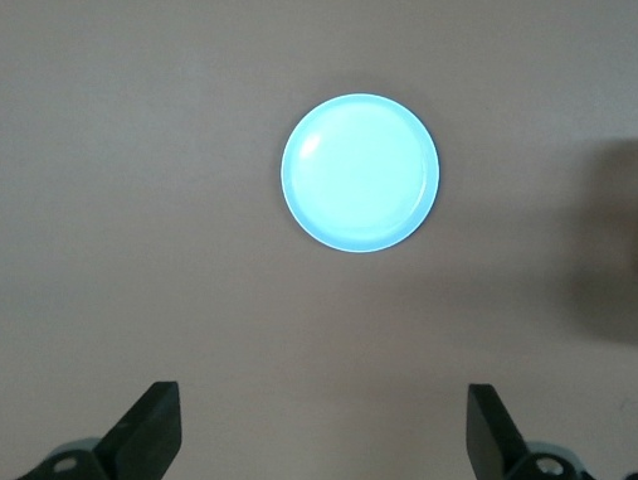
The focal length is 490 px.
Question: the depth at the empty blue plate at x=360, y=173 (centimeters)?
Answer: 58.4 cm.

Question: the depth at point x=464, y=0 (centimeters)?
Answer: 55.0 cm.

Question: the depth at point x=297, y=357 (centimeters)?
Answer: 62.7 cm.

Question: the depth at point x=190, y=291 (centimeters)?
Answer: 62.4 cm.

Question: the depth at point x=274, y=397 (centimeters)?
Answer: 63.7 cm.

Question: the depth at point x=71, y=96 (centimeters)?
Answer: 59.9 cm.

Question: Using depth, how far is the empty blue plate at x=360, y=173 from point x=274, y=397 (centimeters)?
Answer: 30.6 cm.

